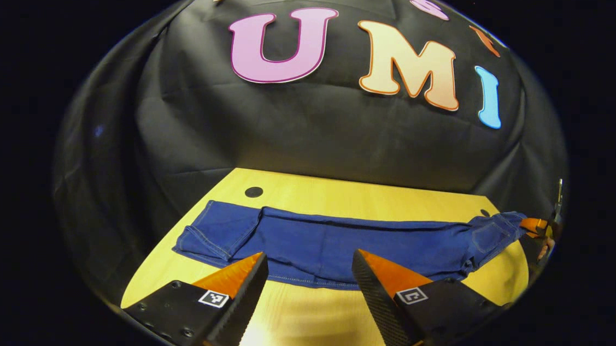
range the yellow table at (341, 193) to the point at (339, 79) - 37.0 centimetres
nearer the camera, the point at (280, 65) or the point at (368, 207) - the point at (280, 65)
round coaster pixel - round coaster not visible
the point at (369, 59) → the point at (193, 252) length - 64.9 centimetres
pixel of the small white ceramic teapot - not in this picture
